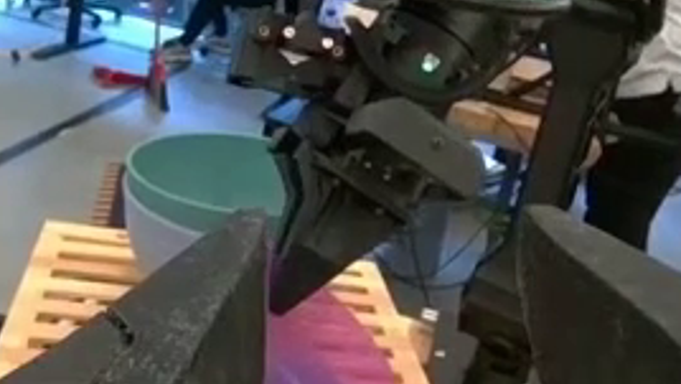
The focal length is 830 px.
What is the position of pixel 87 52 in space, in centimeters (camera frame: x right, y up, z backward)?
(-155.4, 85.9, -494.5)

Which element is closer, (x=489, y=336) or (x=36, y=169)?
(x=489, y=336)

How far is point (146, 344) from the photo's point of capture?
6.9 centimetres

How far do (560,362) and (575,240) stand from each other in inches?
0.53

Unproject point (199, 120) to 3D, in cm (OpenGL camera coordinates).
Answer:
(-71.8, 36.6, -414.4)

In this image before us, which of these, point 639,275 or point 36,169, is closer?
point 639,275

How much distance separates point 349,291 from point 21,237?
2352 millimetres

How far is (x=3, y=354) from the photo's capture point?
1.506 feet

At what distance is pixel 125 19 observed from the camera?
198.68 inches

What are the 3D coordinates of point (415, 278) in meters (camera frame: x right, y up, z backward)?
(0.228, -0.259, -2.589)

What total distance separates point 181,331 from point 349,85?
32.3 cm

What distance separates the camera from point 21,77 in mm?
4233

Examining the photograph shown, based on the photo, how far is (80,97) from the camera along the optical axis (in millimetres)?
4137

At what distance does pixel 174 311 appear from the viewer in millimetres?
75

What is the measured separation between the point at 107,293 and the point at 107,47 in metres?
4.730

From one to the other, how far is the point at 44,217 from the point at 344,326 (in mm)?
2680

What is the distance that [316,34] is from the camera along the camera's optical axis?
384 mm

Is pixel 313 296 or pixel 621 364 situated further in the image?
pixel 313 296

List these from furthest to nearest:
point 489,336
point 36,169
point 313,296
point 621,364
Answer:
point 36,169 > point 489,336 > point 313,296 > point 621,364

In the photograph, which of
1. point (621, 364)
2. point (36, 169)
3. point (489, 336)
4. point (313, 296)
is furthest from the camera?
point (36, 169)

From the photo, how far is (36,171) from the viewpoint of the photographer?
126.26 inches

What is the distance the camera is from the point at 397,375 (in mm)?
521
